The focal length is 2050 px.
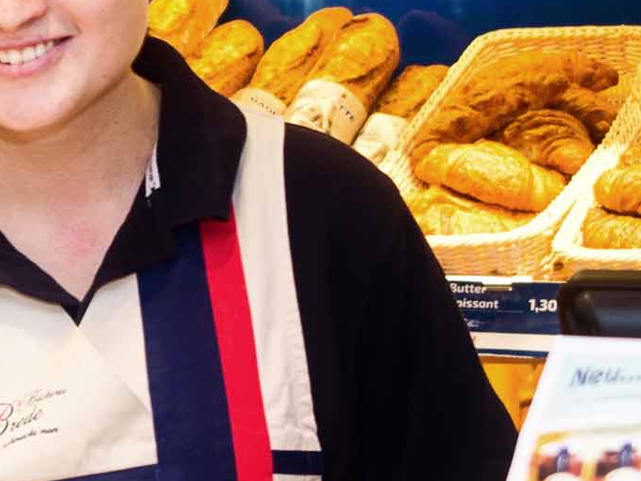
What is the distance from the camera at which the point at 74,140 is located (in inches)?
75.1

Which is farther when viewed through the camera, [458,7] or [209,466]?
[458,7]

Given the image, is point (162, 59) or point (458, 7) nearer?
point (162, 59)

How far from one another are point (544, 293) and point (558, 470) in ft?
5.25

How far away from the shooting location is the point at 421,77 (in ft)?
10.6

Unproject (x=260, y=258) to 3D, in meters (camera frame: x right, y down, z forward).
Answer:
(-0.06, 0.02, 1.92)

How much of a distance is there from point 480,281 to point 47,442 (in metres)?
0.98

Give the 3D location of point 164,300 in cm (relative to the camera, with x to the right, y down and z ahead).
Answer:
(-14, 6, 189)

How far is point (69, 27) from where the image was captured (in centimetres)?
183

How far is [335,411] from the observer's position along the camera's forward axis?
1.90m

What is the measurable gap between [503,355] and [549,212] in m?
0.24

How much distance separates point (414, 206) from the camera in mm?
2888

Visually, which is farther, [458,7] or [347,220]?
[458,7]

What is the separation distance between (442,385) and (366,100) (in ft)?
4.23

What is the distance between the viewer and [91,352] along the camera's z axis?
1861 millimetres

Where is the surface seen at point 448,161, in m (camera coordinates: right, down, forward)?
(0.17, -0.11, 2.92)

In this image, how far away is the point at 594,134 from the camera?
3078mm

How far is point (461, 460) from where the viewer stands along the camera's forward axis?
1.88 m

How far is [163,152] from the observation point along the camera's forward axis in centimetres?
192

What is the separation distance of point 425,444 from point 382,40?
139 centimetres

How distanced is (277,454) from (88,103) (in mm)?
362
